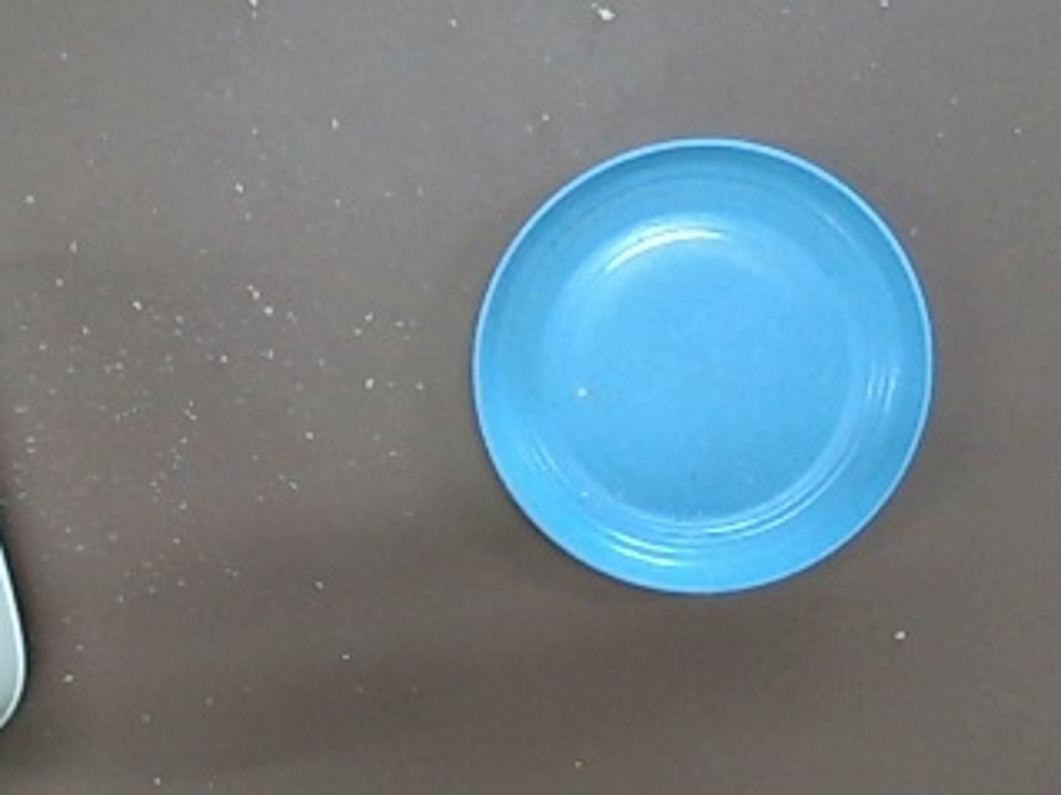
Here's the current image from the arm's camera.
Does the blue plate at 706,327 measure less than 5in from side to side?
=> No.
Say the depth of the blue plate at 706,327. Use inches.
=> 22.5in.
